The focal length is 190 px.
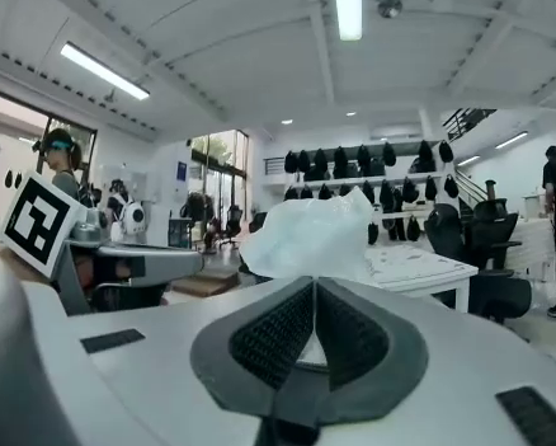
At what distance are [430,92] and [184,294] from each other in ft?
15.610

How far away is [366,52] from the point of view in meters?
1.532

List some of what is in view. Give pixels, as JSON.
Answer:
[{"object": "crumpled white bag", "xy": [306, 235]}]

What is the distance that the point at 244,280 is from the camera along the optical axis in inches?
125.62

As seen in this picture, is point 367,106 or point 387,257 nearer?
point 387,257

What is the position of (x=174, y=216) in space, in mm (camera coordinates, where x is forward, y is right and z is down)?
(5072, -2768, -100)

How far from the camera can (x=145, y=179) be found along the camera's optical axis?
393.4cm

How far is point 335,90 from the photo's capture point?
237.4 centimetres

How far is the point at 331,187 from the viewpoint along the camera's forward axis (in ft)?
6.958

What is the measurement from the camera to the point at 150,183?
4.159 metres

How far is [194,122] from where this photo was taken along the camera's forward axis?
3545mm

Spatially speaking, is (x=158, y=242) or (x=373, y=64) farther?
(x=158, y=242)

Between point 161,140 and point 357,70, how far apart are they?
4248 millimetres

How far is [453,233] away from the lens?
1.092 m

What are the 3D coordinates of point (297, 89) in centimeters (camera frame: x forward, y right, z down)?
(242.7, 23.1, -195.8)

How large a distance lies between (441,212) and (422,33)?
1943 millimetres

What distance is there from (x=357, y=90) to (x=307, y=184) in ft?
5.760

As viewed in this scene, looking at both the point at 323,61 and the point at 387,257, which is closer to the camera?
the point at 387,257
